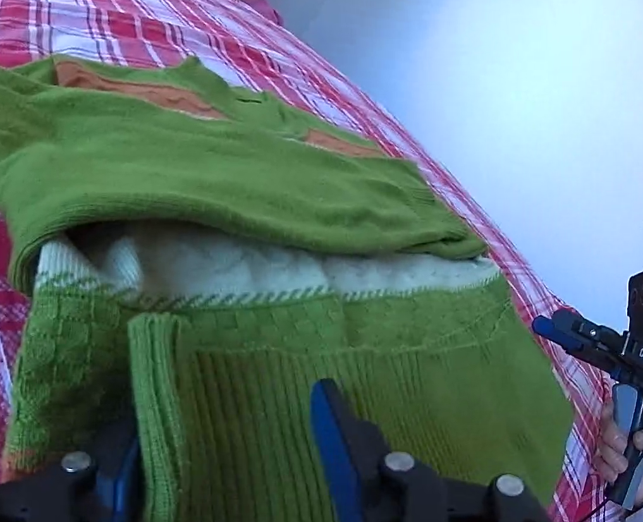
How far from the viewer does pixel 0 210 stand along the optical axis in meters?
0.099

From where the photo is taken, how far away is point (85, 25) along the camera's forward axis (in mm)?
281

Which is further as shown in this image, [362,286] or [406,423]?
[362,286]

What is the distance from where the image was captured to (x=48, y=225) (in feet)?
0.284

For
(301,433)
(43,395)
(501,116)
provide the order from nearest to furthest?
(43,395) → (301,433) → (501,116)

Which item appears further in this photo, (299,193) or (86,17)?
(86,17)

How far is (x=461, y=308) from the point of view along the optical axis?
0.266m

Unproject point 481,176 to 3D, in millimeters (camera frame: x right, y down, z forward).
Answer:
(720, -372, 1572)

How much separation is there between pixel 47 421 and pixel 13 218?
67 mm

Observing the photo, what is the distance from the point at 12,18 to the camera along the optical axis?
216mm

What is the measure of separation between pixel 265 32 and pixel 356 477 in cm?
90.1

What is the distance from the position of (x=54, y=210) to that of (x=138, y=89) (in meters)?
0.173

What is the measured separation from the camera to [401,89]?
1.770 metres

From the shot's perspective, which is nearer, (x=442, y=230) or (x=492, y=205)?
(x=442, y=230)

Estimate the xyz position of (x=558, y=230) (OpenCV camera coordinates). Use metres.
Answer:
(0.991, -0.137, 1.366)

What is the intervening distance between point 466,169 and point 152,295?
1715mm

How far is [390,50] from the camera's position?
177.3 centimetres

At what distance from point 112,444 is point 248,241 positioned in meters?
0.103

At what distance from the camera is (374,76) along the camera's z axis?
1860 mm

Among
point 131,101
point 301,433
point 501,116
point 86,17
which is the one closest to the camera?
point 301,433

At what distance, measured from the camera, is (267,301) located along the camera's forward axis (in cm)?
14.6

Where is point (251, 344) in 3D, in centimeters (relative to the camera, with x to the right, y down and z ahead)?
(-2.4, 2.9, 12.7)

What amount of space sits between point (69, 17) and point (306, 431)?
0.429 metres
